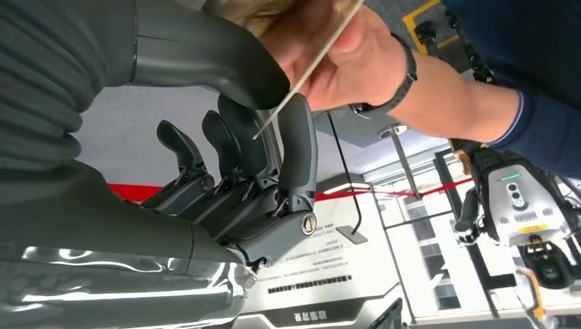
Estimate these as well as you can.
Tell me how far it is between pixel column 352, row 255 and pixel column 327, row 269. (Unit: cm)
The actual distance between pixel column 352, row 255 and pixel column 327, row 269 is close to 54.1 cm.
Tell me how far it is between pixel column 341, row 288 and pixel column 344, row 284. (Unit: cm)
The actual distance between pixel column 341, row 288 and pixel column 344, row 284 is close to 10.5 cm.
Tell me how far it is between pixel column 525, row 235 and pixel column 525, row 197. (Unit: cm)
The actual distance between pixel column 525, row 235 and pixel column 525, row 197 is close to 19.4 cm.
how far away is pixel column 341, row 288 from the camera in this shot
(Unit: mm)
From where the picture was taken, pixel column 341, row 288 is about 5257 mm away.
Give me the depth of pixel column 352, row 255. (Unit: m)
The depth of pixel column 352, row 255 is 5.357 m.
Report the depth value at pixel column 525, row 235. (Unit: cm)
Pixel column 525, row 235 appears at a camera distance of 149.3 cm.
